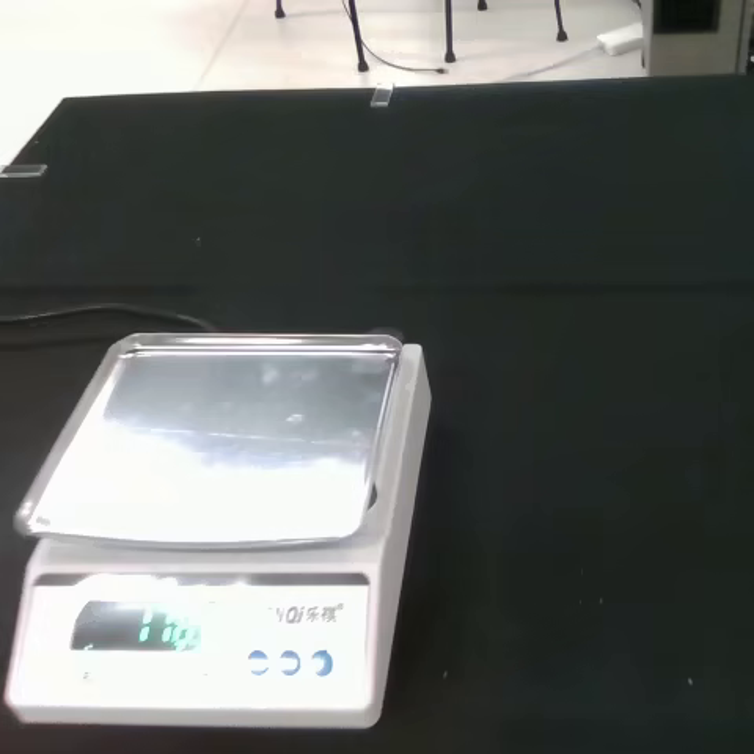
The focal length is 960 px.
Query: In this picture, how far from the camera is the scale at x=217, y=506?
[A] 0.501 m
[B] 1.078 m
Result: [A]
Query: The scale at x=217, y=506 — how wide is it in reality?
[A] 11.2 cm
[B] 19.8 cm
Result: [B]
